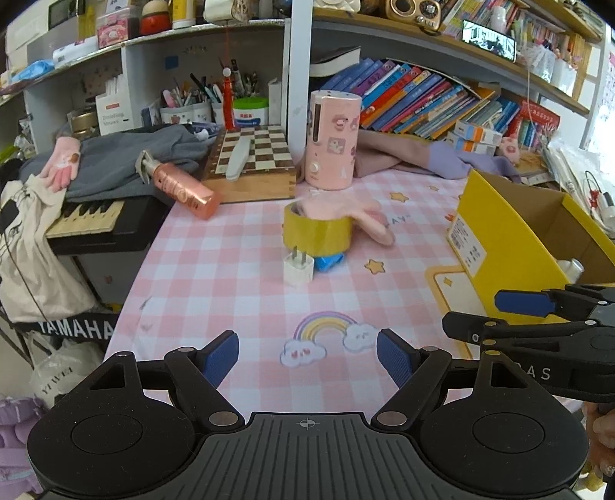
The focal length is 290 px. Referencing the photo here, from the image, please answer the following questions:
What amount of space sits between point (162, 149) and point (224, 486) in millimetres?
507

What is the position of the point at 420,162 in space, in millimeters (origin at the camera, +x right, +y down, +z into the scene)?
(236, -217, 553)

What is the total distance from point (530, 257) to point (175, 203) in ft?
1.624

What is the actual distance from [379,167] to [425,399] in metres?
0.547

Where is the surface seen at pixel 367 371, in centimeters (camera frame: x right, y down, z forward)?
(5.3, 9.6, 24.4)

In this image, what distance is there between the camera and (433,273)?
0.345 m

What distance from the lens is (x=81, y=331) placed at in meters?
0.677

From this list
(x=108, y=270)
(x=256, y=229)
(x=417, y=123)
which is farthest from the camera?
(x=108, y=270)

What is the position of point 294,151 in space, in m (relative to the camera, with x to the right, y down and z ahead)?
(-0.031, -0.241, 0.580)

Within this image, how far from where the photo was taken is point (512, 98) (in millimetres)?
614

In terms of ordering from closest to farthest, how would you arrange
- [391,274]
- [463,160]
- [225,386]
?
1. [225,386]
2. [391,274]
3. [463,160]

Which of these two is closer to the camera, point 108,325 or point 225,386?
point 225,386

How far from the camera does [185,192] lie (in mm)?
370

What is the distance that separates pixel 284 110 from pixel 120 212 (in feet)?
1.332

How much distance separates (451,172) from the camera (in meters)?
0.569

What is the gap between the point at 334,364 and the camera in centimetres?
24.9

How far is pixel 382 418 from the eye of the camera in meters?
0.060

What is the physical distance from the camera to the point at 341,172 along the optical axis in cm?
46.1

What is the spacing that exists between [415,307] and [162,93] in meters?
0.779

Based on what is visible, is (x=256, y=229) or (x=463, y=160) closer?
(x=256, y=229)

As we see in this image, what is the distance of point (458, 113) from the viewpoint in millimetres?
611

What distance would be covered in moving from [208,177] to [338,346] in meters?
0.306

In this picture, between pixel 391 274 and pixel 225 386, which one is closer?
pixel 225 386
